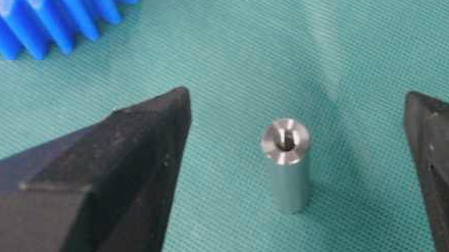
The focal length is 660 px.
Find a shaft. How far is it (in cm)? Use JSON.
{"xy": [286, 166], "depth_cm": 16.3}
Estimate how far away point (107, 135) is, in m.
0.120
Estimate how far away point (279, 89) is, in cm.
21.9
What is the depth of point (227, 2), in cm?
23.3
